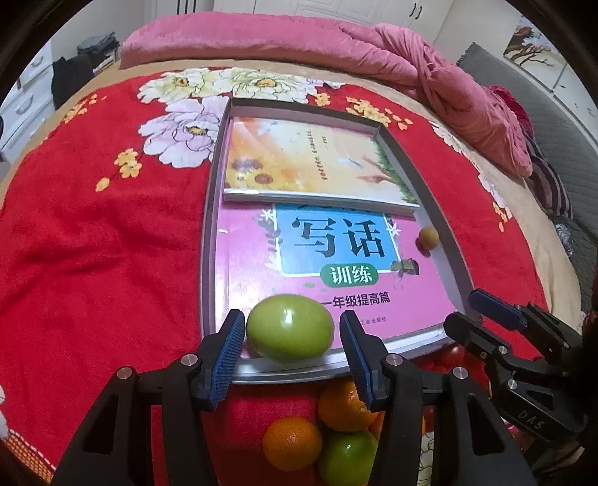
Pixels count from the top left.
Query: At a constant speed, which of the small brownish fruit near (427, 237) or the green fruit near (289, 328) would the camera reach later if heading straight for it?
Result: the small brownish fruit
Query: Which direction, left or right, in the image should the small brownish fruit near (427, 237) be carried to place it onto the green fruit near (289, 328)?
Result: left
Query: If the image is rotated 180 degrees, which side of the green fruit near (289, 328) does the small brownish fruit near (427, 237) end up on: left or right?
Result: left
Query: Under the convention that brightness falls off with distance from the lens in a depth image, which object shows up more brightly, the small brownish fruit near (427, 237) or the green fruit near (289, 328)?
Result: the green fruit
